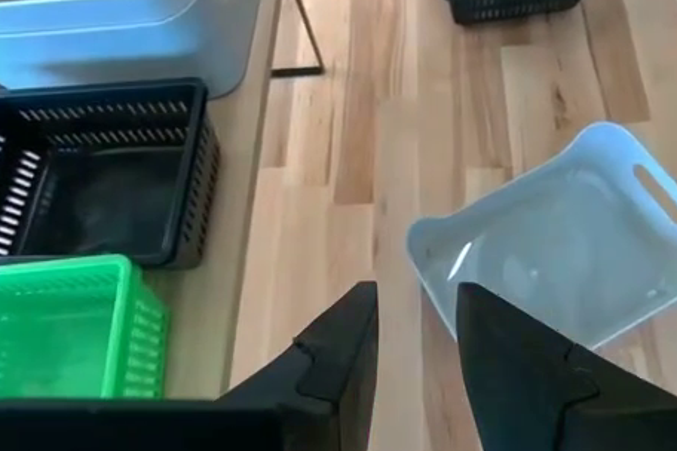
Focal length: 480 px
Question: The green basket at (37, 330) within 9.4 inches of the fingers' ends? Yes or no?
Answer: No

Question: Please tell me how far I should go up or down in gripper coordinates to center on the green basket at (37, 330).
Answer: 4.3 inches down

